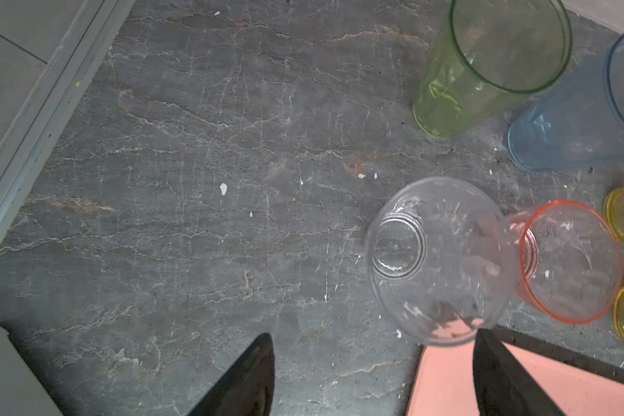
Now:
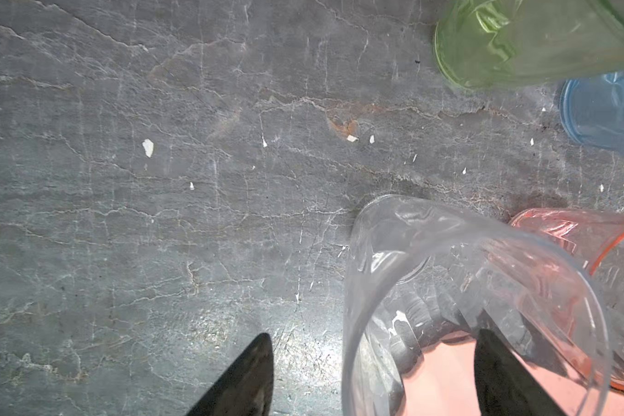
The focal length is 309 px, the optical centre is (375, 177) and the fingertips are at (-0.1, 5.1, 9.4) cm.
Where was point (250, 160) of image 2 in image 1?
[291, 194]
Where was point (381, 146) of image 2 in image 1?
[382, 180]
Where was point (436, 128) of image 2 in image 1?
[420, 166]
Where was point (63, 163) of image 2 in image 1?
[166, 202]
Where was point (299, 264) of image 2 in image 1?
[326, 270]
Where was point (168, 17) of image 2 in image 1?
[242, 106]
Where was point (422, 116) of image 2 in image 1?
[409, 158]
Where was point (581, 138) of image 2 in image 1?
[525, 166]
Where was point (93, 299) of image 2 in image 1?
[175, 302]
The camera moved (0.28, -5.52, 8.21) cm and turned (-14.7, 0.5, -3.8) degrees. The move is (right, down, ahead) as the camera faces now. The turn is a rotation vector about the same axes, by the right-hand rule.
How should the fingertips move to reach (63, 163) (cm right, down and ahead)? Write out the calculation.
Same point in image 1: (166, 202)
Lens distortion: small
With the camera's turn undone = (166, 202) rotated by (14.7, -0.5, 3.8) degrees = (160, 108)
Disparity in x = 160 − 63 = 97 px
Pixels from centre = 160 − 375 = -215 px
Depth = (focal length × move right − pixels from centre × move ahead) / disparity = (309 × 0.28 − (-215) × 8.21) / 97 = (86.52 − (-1765.15)) / 97 = 1851.67 / 97 = 19.1 cm
Right of the camera ≈ -19.3 cm
Down from the camera ≈ -0.7 cm
Offset = (right, down, depth) − fingertips = (-19.3, -0.7, 19.1) − (-0.1, 5.1, 9.4) = (-19.2, -5.8, 9.7) cm
Between the fingers? no
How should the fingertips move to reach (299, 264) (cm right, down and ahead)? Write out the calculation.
Same point in image 1: (326, 270)
Lens distortion: small
With the camera's turn undone = (326, 270) rotated by (14.7, -0.5, 3.8) degrees = (322, 185)
Disparity in y = 185 − 264 = -79 px
Pixels from centre = 185 − 177 = 8 px
Depth = (focal length × move down − pixels from centre × move ahead) / disparity = (309 × (-5.52) − 8 × 8.21) / (-79) = (-1705.68 − 65.68) / (-79) = -1771.36 / (-79) = 22.4 cm
Right of the camera ≈ -5.5 cm
Down from the camera ≈ 5.9 cm
Offset = (right, down, depth) − fingertips = (-5.5, 5.9, 22.4) − (-0.1, 5.1, 9.4) = (-5.4, 0.8, 13.0) cm
Between the fingers? no
